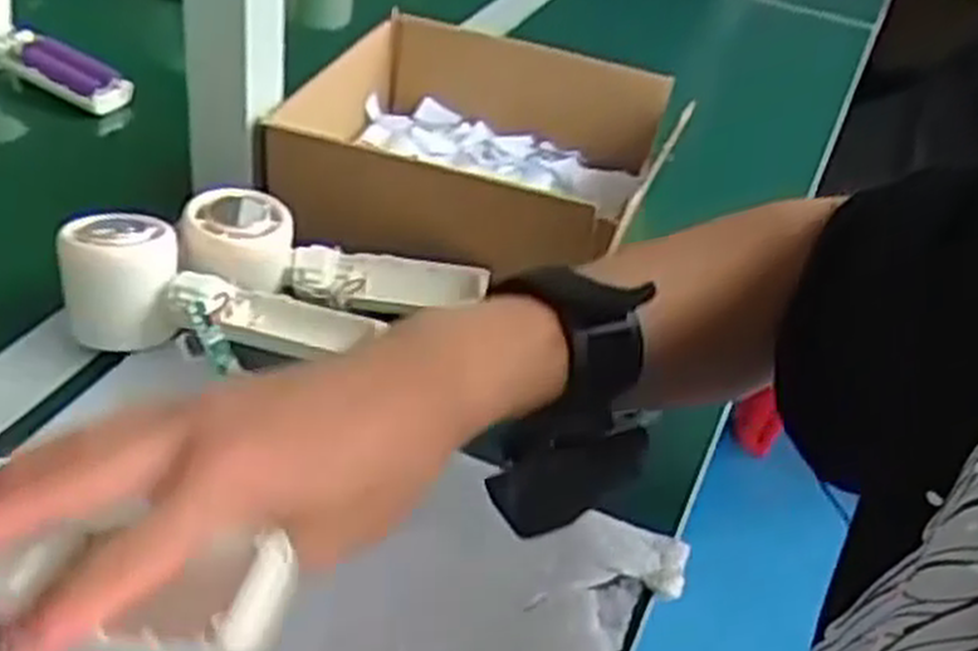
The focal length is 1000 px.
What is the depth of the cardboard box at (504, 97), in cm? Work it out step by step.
Opposite edges: (282, 102), (640, 183)
Actual size ≈ 23.6 cm
Apparent size = √((640 - 282)² + (183 - 102)²) = 367 px
Depth = focal length · actual size / apparent size = 1000 · 23.6 / 367 = 64.3 cm
